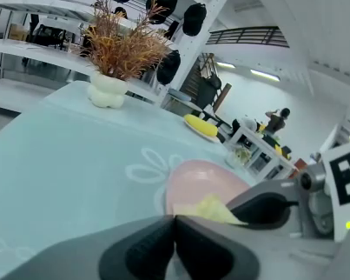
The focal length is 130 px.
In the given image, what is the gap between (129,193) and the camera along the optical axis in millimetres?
153

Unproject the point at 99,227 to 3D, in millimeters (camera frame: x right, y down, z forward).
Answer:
(-74, 84, 101)

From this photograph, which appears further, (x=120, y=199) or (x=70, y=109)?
(x=70, y=109)

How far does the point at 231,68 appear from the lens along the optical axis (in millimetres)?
5041

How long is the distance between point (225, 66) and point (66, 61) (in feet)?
20.075

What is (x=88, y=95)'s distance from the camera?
311 mm

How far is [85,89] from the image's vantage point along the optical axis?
360 millimetres

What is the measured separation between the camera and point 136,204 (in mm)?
144

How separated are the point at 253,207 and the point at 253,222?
2.5 cm

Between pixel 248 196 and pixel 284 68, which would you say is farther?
pixel 284 68

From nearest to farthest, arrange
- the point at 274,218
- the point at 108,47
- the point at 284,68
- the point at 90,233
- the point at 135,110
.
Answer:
the point at 90,233 < the point at 274,218 < the point at 108,47 < the point at 135,110 < the point at 284,68

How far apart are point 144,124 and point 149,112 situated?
0.376 feet

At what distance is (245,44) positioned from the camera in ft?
11.748

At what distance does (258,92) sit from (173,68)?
14.646ft

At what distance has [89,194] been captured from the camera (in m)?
0.123

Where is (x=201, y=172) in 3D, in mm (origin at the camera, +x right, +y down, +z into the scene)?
(53, 65, 255)

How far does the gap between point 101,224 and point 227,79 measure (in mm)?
6133

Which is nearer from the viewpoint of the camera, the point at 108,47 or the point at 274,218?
the point at 274,218

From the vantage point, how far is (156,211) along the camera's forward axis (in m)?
0.150

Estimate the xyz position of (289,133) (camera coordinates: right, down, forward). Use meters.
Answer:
(3.320, -0.244, 3.120)

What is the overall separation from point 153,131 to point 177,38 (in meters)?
1.335

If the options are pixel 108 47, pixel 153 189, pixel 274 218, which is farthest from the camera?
pixel 108 47

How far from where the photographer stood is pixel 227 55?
15.639 feet
